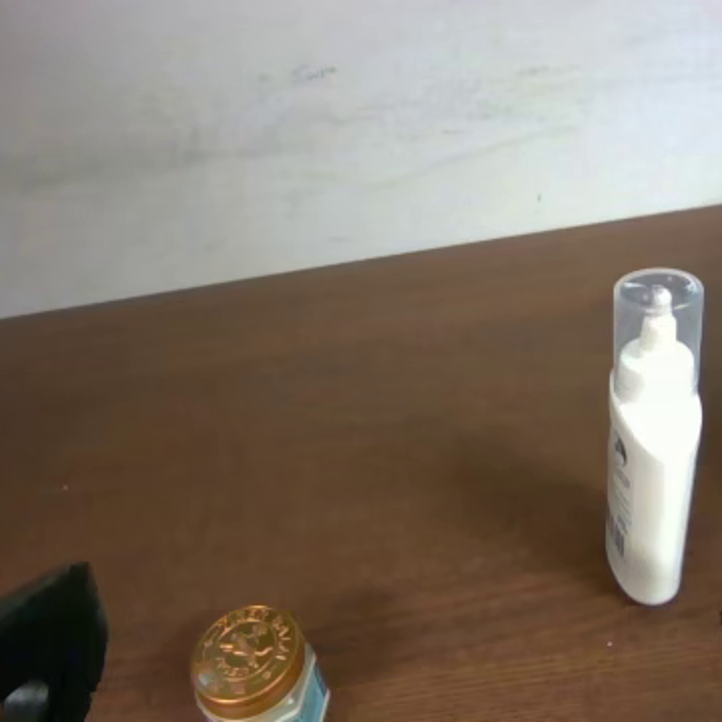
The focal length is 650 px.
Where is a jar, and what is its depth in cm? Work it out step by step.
Position in the image: (253, 664)
Edges: (191, 663), (315, 663)
Apparent size = 315 − 191 = 124 px
Actual size ≈ 4.3 cm
Depth = focal length × actual size / apparent size = 650 × 4.3 / 124 = 22.5 cm
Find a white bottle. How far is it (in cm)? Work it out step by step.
Position in the image: (654, 408)
Edges: (611, 436), (699, 438)
Apparent size = √((699 − 611)² + (438 − 436)²) = 88 px
Actual size ≈ 3.0 cm
Depth = focal length × actual size / apparent size = 650 × 3.0 / 88 = 22.2 cm
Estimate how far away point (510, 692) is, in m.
0.253
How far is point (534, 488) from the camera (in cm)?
34.5
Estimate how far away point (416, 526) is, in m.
0.332
